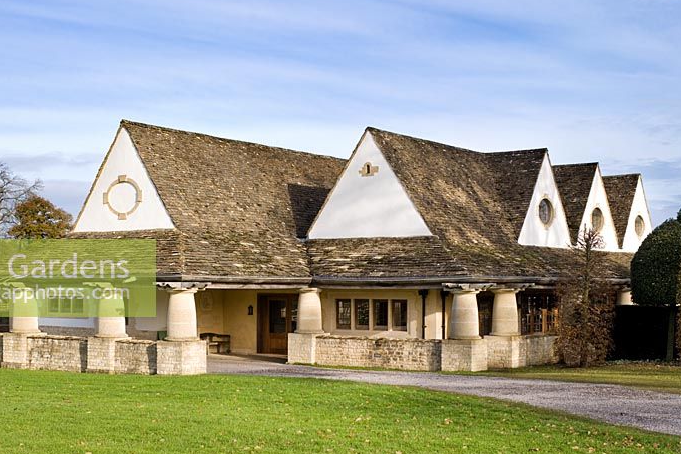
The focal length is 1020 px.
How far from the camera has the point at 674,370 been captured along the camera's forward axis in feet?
95.4

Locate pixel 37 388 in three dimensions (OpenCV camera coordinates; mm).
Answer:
(-6923, 3697, 23227)

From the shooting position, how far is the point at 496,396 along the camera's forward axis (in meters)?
21.4

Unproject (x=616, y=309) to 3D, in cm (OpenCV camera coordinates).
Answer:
(941, 282, 3511)

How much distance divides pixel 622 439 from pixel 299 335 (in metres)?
14.8

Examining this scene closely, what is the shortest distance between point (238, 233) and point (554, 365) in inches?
407

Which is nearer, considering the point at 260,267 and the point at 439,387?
the point at 439,387

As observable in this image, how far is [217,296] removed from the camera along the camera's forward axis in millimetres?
34801

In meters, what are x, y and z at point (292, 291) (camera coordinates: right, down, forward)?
(-1.54, 2.09, 33.05)

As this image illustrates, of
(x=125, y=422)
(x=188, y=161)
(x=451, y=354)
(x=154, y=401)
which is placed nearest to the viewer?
(x=125, y=422)

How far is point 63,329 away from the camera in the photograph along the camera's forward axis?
3450 centimetres

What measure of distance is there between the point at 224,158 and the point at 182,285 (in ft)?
31.3

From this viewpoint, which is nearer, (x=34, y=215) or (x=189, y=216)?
(x=189, y=216)

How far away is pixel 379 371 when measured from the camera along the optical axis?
2744 centimetres

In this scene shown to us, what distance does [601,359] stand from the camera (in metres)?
30.7

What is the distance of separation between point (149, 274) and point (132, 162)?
563cm

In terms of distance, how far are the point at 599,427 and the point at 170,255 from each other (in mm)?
14332

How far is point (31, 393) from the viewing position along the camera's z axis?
870 inches

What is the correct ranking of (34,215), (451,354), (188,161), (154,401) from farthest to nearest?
(34,215)
(188,161)
(451,354)
(154,401)

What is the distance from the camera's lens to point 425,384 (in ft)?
77.5

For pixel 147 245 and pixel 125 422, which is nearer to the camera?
pixel 125 422

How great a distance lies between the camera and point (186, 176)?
3252 centimetres

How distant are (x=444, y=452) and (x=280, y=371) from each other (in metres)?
12.9
